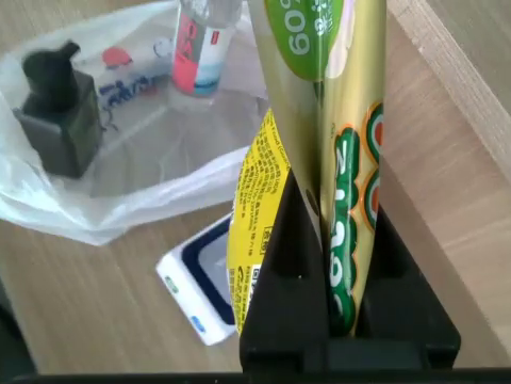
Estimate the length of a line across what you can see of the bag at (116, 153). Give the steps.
Actual size ≈ 21.2 cm
Endpoints: (77, 23), (138, 224)
Apparent size = √((138 - 77)² + (224 - 23)²) = 210 px
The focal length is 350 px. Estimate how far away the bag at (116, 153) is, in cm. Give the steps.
Distance from the camera = focal length · actual size / apparent size = 350 · 21.2 / 210 = 35.3 cm
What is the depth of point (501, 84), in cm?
25.6
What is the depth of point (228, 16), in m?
0.328
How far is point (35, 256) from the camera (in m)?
0.327
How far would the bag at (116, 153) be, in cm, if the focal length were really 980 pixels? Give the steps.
Distance from the camera = focal length · actual size / apparent size = 980 · 21.2 / 210 = 98.9 cm
